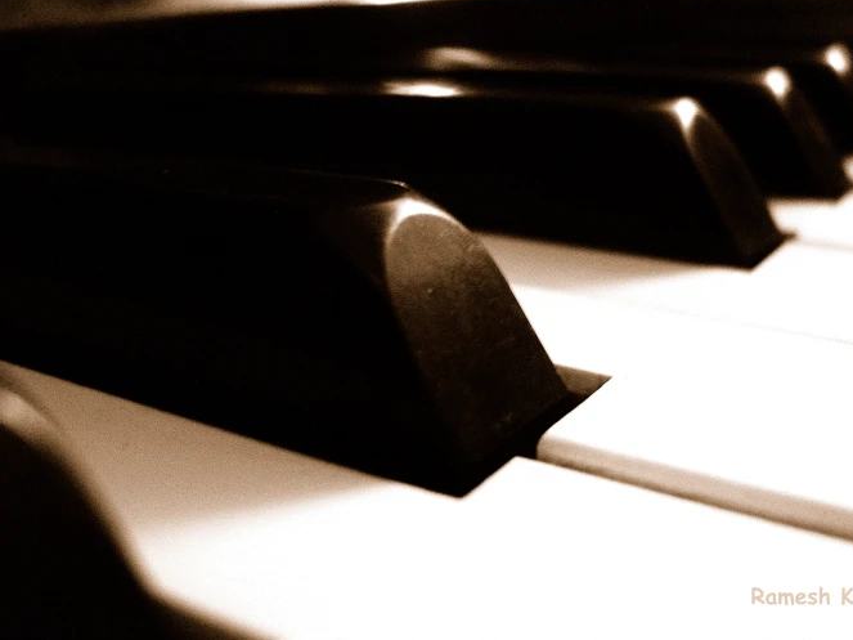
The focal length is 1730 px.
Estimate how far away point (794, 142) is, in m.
0.243
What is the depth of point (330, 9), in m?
0.258
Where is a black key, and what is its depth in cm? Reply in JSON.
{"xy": [723, 92], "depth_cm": 24.6}
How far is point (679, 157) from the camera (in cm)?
21.7
